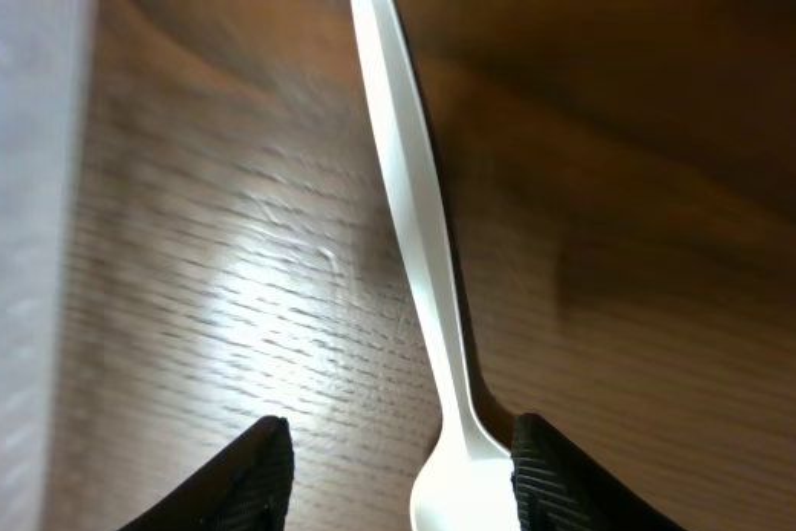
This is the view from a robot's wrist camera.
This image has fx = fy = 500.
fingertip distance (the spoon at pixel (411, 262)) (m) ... 0.04
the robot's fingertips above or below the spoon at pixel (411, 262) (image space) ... below
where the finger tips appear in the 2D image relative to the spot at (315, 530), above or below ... above
